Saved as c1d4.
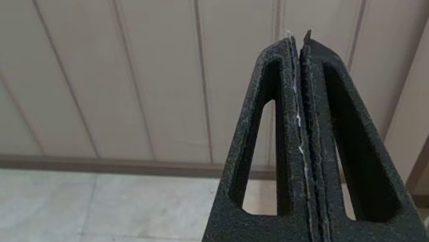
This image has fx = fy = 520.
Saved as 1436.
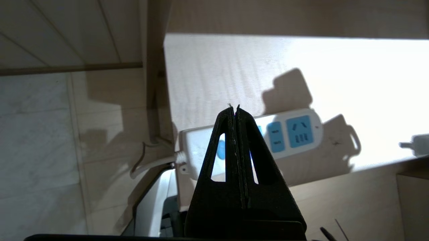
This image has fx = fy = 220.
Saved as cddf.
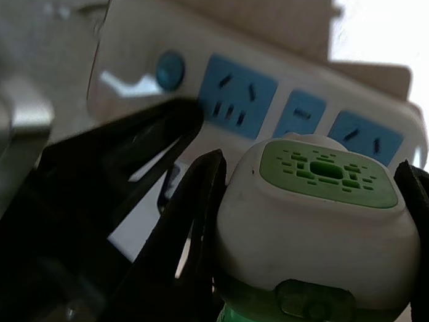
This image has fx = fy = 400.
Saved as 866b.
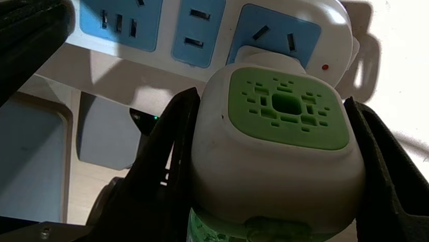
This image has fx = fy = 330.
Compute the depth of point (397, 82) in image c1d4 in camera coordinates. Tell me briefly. The depth of point (397, 82) in image c1d4 is 889 millimeters.
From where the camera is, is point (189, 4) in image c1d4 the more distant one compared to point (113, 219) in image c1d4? nope
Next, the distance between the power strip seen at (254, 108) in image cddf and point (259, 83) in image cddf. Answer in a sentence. Between the power strip seen at (254, 108) in image cddf and point (259, 83) in image cddf, the distance is 12 millimeters.
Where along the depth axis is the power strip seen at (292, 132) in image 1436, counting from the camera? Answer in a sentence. The camera sees the power strip seen at (292, 132) in image 1436 at a depth of 256 millimeters.
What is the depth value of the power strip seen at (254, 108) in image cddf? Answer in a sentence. The distance between the lens and the power strip seen at (254, 108) in image cddf is 199 millimeters.
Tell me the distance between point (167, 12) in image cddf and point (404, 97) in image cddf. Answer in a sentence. The estimated distance from point (404, 97) in image cddf to point (167, 12) in image cddf is 130 millimeters.
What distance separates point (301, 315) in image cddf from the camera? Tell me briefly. The depth of point (301, 315) in image cddf is 79 millimeters.
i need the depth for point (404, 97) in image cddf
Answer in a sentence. Seen from the camera, point (404, 97) in image cddf lies at a depth of 202 millimeters.
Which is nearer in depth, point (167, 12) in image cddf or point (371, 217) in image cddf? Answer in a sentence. For point (167, 12) in image cddf versus point (371, 217) in image cddf, closer to the camera is point (371, 217) in image cddf.
